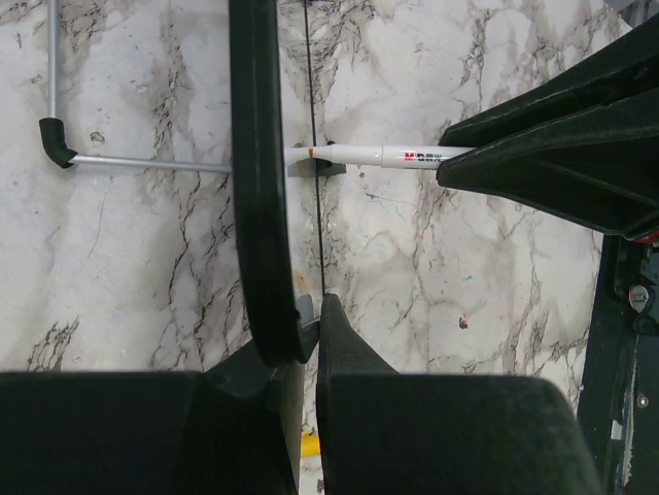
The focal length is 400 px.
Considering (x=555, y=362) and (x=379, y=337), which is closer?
(x=379, y=337)

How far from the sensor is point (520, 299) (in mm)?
339

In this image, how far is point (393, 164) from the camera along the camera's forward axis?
169 millimetres

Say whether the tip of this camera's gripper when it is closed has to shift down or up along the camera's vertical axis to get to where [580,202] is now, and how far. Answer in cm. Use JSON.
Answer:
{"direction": "up", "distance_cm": 4.0}

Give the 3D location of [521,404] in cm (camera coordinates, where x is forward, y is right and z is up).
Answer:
(3.2, 1.5, -1.2)

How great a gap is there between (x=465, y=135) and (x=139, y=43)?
206mm

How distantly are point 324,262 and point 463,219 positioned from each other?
13.0cm

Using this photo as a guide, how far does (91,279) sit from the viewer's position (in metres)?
0.215

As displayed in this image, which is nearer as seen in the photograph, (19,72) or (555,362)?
(19,72)

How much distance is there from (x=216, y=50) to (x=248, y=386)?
0.846ft

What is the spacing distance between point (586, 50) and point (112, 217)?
20.00 inches

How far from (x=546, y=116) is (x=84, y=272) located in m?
0.231

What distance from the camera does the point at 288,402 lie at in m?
0.078

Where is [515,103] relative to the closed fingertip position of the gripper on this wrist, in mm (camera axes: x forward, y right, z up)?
(6, 77, 76)

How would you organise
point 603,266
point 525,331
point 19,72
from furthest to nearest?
point 603,266, point 525,331, point 19,72

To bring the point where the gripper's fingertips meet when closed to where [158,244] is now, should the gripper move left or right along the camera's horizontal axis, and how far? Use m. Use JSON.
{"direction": "left", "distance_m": 0.094}

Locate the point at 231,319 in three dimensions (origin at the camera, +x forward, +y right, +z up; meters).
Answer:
(0.241, -0.061, -0.040)

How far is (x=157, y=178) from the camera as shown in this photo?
237 mm

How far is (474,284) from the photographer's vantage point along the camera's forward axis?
321 mm

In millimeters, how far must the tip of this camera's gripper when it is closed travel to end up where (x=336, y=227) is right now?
136

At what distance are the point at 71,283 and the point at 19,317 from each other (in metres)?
0.027

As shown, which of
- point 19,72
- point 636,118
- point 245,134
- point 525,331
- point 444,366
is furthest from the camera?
point 525,331

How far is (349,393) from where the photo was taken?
1.28 inches

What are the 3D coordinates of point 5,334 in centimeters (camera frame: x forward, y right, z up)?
(19.6, -16.1, -4.0)

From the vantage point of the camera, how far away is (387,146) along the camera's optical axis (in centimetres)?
16.9

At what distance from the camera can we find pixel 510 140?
15.0 centimetres

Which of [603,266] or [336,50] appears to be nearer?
[336,50]
